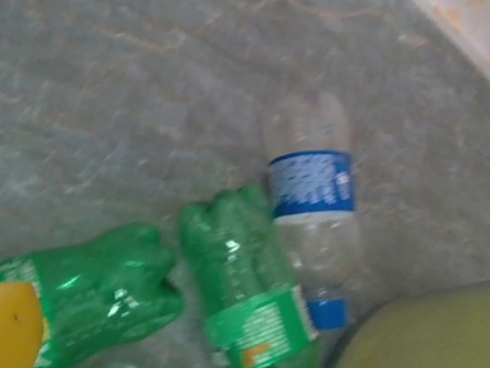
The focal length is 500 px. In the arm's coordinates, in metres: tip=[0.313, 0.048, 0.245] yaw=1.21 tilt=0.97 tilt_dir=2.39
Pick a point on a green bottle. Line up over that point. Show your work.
Green bottle: at (105, 290)
Spot straight below the gripper: (99, 328)
Offset right in the image ≈ 0.000 m
Offset up in the image ≈ 0.017 m
Image right, in the arm's axes = (cos(yaw), sin(yaw)) = (cos(1.21), sin(1.21)) = (0.353, 0.936)
Image up, in the arm's axes = (-sin(yaw), cos(yaw)) = (-0.936, 0.353)
Move = offset right * image right + offset up * image up = 0.000 * (0.353, 0.936) + 0.017 * (-0.936, 0.353) = (-0.016, 0.006) m
New position = tip + move = (0.313, 0.048) + (-0.016, 0.006) = (0.297, 0.054) m
Length of the move = sqrt((-0.016)^2 + 0.006^2) = 0.017 m
Lined up already (within 0.02 m)? 0.017 < 0.02, so yes
